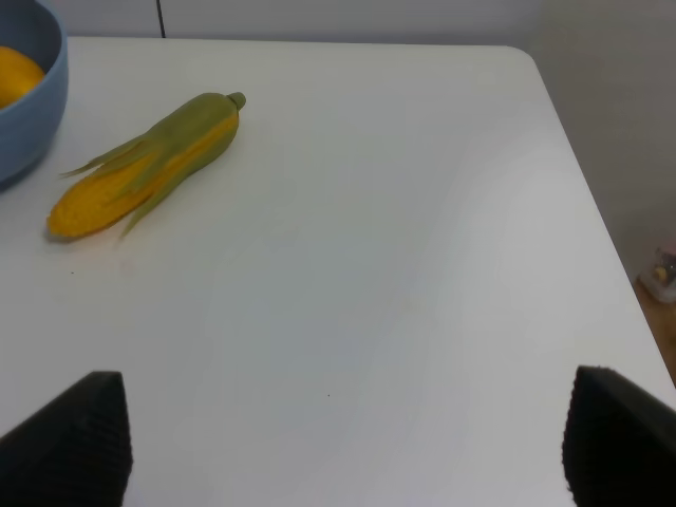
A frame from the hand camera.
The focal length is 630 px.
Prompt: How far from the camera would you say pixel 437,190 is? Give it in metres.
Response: 0.535

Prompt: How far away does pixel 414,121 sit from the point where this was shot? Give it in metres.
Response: 0.591

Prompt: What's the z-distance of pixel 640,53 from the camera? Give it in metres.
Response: 0.714

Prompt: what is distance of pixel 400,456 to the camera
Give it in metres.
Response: 0.388

